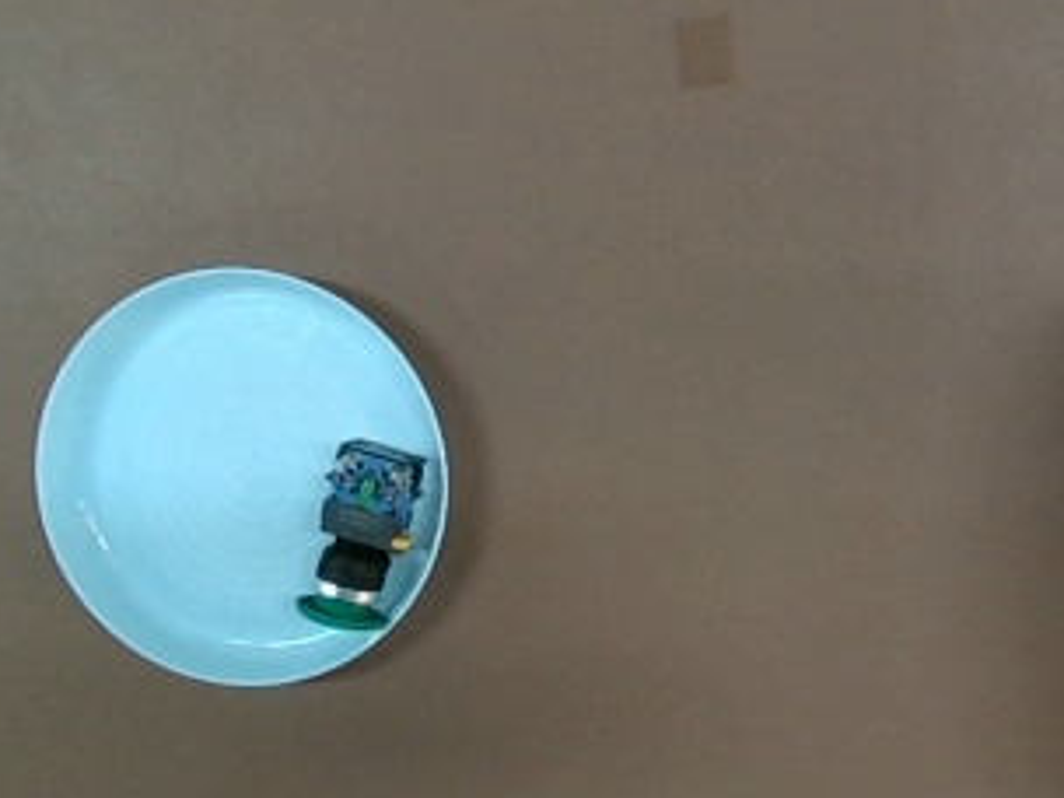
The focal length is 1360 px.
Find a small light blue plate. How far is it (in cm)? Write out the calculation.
Location: (211, 393)
Opposite edges: (241, 271), (241, 684)
Size in the image = 684 − 271 = 413 px
Real size ≈ 18.3 cm
Distance from the camera = focal length × real size / size in the image = 1360 × 18.3 / 413 = 60.3 cm
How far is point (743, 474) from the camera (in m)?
0.597
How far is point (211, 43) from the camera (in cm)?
59.0
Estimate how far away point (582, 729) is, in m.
0.613
